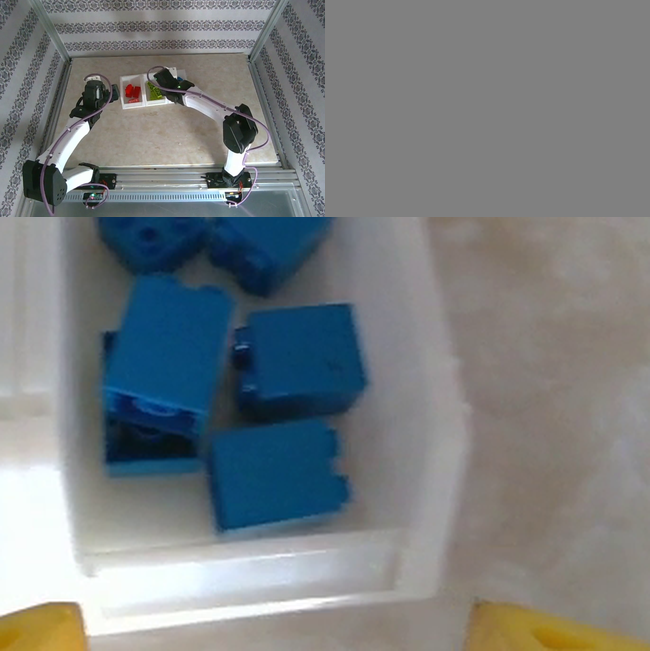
<question>Need the left-right offset of the end bin @ x=237, y=576 wrt the fingertips.</question>
<answer>Roughly 1.1 cm to the left.</answer>
